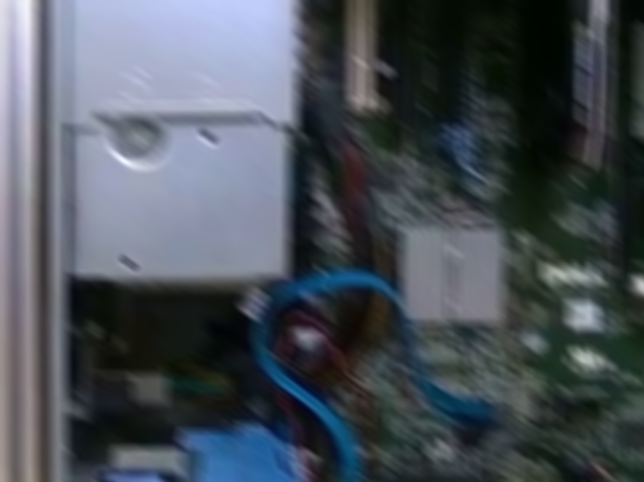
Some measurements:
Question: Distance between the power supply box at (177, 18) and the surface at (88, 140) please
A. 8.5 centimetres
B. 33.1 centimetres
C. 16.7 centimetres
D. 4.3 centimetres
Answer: D

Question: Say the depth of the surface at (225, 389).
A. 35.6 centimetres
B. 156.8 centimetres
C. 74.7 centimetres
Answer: A

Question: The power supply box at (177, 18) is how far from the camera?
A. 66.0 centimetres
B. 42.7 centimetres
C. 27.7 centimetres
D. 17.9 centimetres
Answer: C

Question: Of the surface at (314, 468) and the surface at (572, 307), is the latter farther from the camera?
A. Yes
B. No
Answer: A

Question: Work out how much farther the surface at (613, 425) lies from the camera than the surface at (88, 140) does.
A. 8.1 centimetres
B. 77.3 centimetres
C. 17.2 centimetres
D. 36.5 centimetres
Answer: C

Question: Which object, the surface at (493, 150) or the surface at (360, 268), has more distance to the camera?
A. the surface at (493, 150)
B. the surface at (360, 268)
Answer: A

